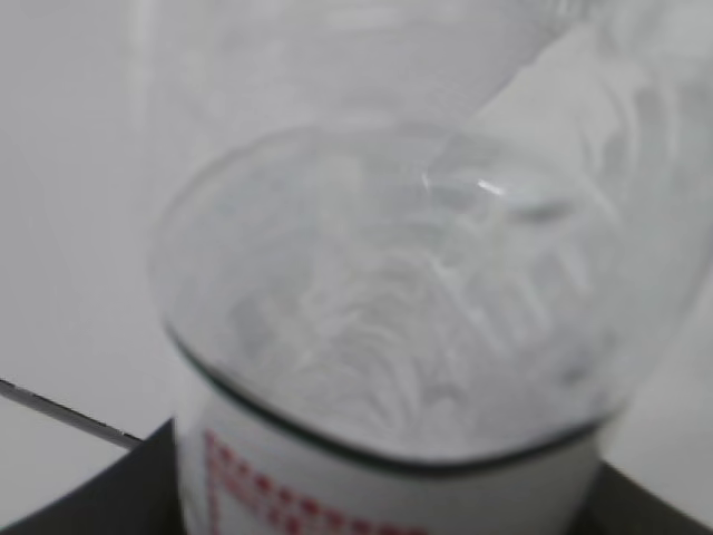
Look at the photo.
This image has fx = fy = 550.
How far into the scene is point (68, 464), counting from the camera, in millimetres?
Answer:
253 millimetres
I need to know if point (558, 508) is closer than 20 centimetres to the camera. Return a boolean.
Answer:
true
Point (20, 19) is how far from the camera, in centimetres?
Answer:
28.1 centimetres
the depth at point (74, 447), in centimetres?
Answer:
25.3 centimetres
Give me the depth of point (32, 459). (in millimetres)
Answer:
255 millimetres
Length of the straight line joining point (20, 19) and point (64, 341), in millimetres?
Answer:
166 millimetres
